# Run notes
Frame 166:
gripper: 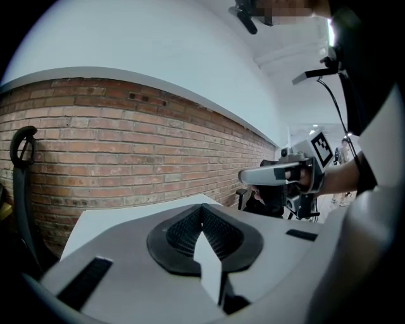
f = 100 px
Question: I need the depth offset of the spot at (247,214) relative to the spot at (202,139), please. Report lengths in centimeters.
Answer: -62.7 centimetres

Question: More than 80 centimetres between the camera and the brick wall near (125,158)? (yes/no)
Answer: no

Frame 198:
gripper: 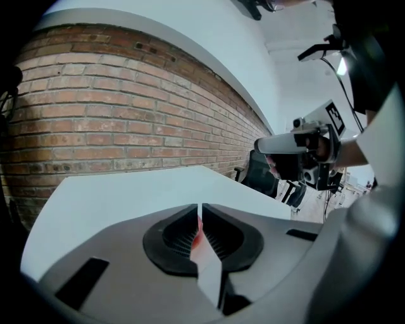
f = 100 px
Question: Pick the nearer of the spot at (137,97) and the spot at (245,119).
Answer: the spot at (137,97)

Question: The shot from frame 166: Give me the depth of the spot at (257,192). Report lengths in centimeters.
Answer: 18.3 centimetres

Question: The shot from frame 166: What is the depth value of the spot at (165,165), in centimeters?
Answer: 54.9 centimetres

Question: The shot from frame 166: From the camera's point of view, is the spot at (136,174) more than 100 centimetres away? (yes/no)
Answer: no

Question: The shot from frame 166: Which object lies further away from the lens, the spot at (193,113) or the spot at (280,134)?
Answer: the spot at (280,134)

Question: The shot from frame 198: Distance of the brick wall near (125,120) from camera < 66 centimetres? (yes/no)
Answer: yes

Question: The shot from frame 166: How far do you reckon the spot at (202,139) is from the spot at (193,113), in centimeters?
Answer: 19.9 centimetres

